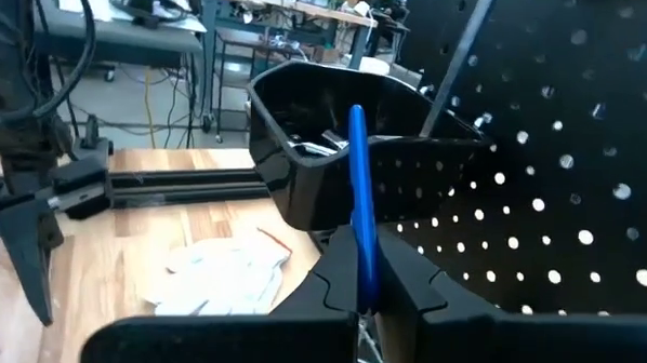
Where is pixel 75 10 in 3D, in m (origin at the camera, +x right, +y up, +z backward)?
(-0.511, 0.353, -0.732)

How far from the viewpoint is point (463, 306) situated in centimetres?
6.0

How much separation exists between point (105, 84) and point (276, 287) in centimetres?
250.3

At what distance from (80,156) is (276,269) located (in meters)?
0.369

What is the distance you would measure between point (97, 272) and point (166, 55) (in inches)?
19.98

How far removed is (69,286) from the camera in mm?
394

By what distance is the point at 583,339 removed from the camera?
34mm

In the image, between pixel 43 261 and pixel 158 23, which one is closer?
pixel 43 261

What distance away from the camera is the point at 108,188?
0.938ft

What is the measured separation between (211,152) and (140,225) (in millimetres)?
244

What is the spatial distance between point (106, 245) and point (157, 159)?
8.86 inches

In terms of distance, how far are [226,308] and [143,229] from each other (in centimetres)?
18.4

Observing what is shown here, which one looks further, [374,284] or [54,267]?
[54,267]

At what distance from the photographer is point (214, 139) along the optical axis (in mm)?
2330

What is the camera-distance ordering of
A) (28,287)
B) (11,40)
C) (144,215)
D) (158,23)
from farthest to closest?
1. (158,23)
2. (144,215)
3. (11,40)
4. (28,287)

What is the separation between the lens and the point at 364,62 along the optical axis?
315.0 cm

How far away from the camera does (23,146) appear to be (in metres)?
0.417

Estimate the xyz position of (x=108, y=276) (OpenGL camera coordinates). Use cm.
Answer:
(-25.4, -11.2, -41.8)

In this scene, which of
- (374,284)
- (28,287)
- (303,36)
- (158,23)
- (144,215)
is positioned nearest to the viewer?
(374,284)

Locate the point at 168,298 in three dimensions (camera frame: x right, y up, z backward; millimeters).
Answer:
(-176, -133, -399)

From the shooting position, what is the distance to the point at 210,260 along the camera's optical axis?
457 millimetres

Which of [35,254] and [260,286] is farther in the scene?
[260,286]

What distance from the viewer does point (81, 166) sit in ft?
0.878
